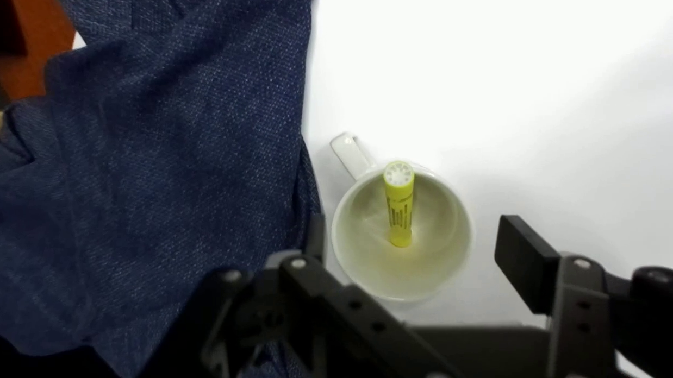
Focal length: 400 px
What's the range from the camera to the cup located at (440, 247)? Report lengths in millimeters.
310 mm
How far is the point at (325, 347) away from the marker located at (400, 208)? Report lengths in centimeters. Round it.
17 cm
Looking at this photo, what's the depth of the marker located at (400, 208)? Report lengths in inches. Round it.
10 in
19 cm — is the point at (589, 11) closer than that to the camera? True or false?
False
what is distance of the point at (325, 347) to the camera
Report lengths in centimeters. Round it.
10 cm
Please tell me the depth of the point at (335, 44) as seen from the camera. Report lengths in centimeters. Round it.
32 cm
